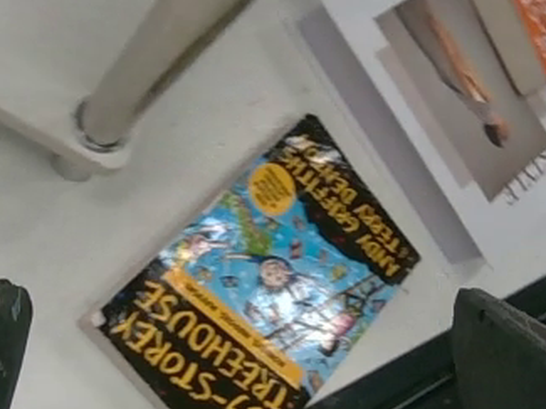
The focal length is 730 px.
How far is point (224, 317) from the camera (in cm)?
42.0
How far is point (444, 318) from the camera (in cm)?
51.9
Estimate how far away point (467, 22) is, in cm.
53.6
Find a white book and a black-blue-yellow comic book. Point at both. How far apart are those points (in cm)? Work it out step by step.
White book: at (504, 159), depth ~ 52.2 cm
Black-blue-yellow comic book: at (242, 313), depth ~ 42.6 cm
Difference across the image ~ 21.0 cm
Depth difference = 52.2 - 42.6 = 9.6 cm
Distance = sqrt(difference across the image**2 + depth difference**2) = sqrt(21.0**2 + 9.6**2) = 23.1 cm
